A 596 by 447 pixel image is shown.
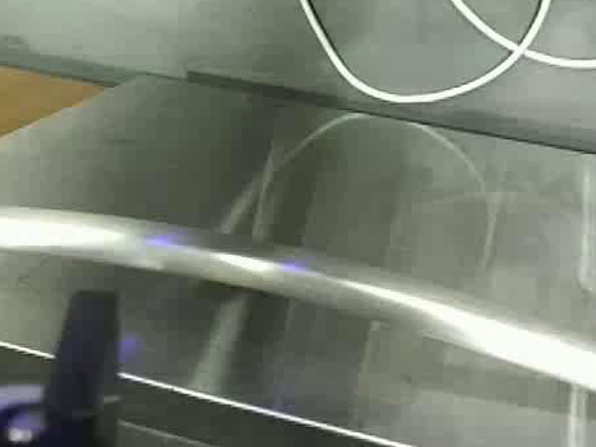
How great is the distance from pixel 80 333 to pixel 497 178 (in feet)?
2.71

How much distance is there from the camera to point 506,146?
1069mm

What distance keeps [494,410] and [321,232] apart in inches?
10.63

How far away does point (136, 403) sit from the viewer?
438 millimetres

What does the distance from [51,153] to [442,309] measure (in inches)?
18.53

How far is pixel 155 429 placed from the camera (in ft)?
1.39

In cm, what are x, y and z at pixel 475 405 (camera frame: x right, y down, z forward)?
(8.3, 8.6, 47.0)

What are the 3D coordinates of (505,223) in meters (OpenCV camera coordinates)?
(0.164, 0.000, 0.797)

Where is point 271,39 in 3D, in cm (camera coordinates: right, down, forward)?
(-3.4, -22.9, 120.8)

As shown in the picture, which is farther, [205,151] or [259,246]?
[205,151]

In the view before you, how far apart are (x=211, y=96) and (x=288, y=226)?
0.44m

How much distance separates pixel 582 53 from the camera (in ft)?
3.76

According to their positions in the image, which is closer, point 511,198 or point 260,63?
point 511,198

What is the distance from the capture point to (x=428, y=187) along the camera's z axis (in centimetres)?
87.0

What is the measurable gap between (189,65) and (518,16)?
40.3cm

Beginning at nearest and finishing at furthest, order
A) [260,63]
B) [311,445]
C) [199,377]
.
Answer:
1. [311,445]
2. [199,377]
3. [260,63]

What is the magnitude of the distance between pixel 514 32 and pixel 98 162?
56.2cm

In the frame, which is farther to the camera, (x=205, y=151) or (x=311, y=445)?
(x=205, y=151)

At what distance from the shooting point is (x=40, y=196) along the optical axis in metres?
0.71

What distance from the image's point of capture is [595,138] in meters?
1.17

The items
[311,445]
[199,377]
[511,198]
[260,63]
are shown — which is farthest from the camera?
[260,63]

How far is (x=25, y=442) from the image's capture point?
107 mm

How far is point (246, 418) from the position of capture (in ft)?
1.44
